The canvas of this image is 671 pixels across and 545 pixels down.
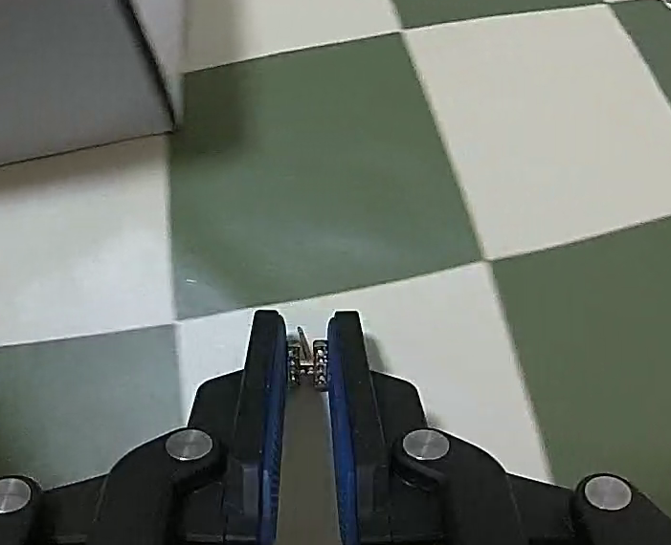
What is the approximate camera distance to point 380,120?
15.5 cm

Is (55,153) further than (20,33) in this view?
Yes

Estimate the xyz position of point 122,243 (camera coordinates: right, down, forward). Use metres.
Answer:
(-0.055, -0.007, 0.145)

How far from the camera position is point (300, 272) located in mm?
139

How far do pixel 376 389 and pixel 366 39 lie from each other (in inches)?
4.57

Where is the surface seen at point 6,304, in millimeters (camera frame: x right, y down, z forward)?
(-87, 11, 140)

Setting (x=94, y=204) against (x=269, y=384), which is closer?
(x=269, y=384)

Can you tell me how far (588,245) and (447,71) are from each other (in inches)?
2.53

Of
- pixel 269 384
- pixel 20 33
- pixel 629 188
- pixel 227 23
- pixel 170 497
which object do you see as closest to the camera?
pixel 170 497

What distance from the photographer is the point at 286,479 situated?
12.0 cm

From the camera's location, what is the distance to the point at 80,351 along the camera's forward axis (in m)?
0.13

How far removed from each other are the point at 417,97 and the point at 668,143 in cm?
7.5

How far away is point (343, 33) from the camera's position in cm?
16.9

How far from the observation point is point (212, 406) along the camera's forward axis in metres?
0.09

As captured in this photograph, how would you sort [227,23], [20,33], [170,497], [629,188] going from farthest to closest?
[227,23]
[629,188]
[20,33]
[170,497]

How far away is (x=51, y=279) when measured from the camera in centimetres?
14.2

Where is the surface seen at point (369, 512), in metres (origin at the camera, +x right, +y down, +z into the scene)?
(0.004, 0.030, 0.069)

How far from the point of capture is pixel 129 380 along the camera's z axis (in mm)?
131

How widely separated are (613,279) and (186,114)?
12.3 centimetres

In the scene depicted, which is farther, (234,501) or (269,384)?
(269,384)

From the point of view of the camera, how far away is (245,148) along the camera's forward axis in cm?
15.4

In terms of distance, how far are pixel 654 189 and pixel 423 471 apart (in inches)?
4.37

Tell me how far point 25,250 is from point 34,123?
0.04 meters
